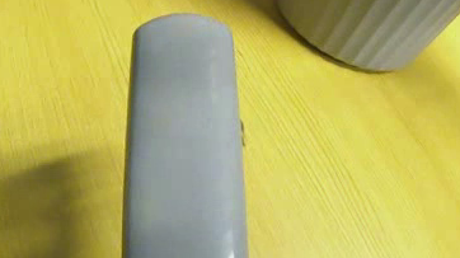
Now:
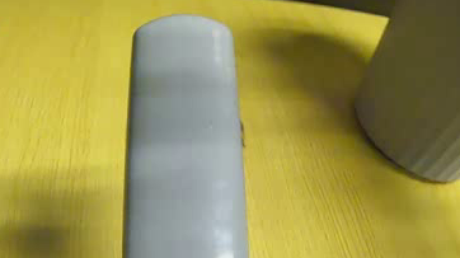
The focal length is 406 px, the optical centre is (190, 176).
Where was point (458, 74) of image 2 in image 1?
out of view
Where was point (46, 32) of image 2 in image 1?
out of view
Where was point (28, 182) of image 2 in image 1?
out of view
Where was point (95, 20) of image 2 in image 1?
out of view
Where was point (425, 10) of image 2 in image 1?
out of view
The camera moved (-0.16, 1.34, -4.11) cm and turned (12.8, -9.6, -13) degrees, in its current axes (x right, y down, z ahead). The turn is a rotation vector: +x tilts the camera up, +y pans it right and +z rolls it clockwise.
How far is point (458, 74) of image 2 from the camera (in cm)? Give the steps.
Match in image 1: out of view, so can't triangulate
Depth by eye: about 30.3 cm
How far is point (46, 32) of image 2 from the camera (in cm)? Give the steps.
Match in image 1: out of view, so can't triangulate
Depth by eye: about 48.8 cm
